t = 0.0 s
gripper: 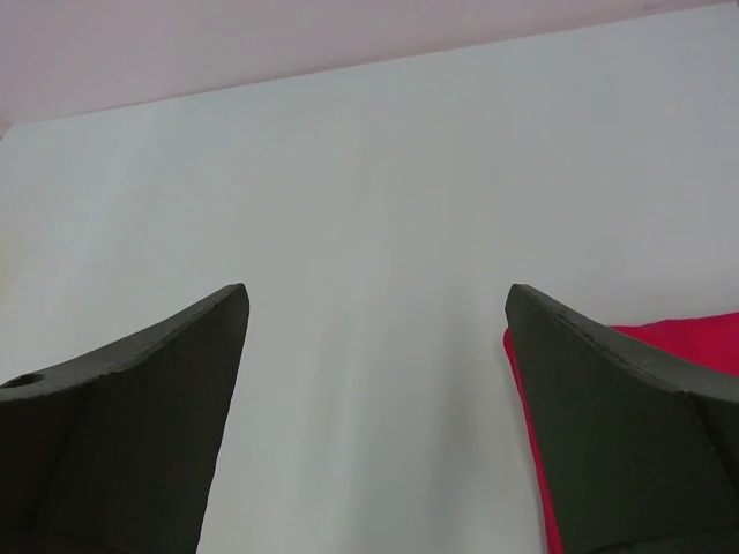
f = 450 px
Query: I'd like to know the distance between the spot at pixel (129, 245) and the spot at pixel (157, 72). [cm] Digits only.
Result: 27.0
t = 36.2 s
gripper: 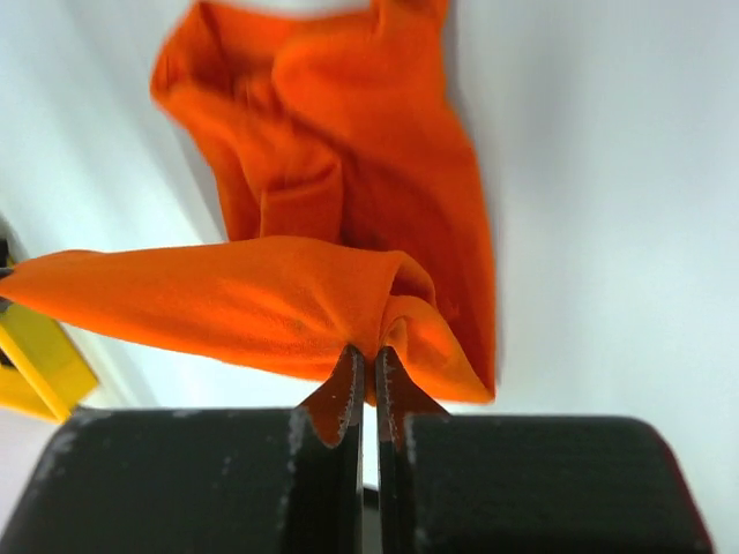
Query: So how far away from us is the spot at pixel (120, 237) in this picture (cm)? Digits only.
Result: 41.8
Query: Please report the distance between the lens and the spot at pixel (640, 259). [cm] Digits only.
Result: 20.6
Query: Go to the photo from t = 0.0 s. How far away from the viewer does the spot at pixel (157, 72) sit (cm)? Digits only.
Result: 57.4
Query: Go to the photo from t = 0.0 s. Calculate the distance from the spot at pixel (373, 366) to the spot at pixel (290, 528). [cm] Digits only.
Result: 11.7
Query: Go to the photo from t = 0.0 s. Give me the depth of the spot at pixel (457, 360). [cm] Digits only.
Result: 31.1
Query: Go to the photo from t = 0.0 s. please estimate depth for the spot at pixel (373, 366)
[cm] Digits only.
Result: 32.3
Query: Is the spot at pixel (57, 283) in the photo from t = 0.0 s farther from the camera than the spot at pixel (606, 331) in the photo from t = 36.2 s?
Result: Yep
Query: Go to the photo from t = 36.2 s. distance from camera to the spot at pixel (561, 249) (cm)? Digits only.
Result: 22.2
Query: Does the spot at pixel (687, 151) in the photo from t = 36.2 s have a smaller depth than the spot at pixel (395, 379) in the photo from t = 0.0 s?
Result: Yep
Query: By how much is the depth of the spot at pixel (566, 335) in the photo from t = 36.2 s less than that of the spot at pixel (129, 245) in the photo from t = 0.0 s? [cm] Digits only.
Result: 20.5
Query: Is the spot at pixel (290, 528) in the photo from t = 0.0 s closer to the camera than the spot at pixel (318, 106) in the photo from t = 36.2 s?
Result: Nope
